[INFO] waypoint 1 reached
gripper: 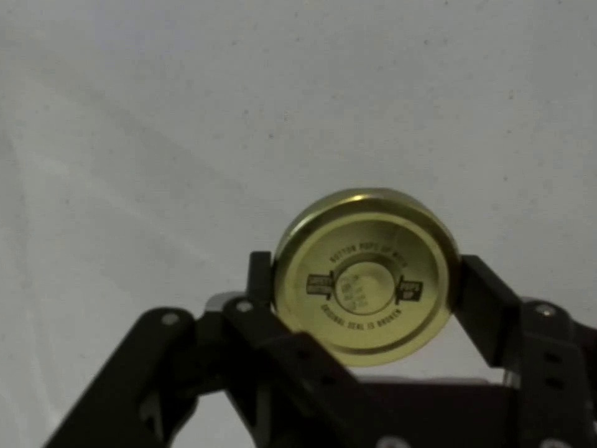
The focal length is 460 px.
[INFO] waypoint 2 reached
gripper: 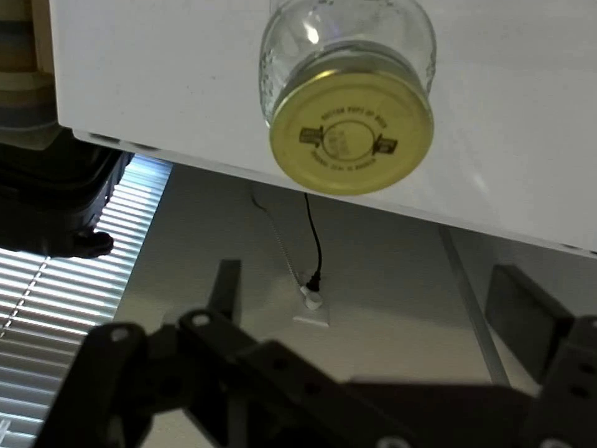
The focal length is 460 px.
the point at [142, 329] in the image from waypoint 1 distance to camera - 11 cm.
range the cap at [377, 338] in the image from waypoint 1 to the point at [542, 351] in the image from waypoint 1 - 7 cm.
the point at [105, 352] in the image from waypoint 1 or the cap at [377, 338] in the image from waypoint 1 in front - The cap at [377, 338] in the image from waypoint 1.
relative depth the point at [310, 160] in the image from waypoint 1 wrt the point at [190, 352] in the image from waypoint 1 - 9 cm.
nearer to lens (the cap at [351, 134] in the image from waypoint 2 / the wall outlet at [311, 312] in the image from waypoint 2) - The cap.
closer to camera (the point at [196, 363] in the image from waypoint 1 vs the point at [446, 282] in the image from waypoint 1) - The point at [196, 363] in the image from waypoint 1.
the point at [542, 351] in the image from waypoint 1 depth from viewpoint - 10 cm.
